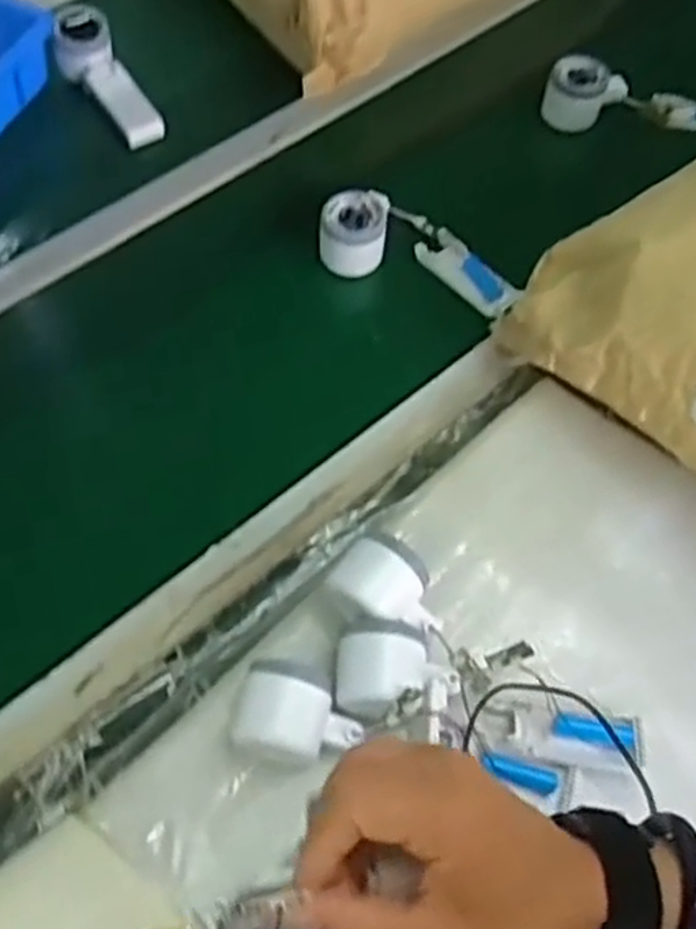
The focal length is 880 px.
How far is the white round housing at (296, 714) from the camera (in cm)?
57.5
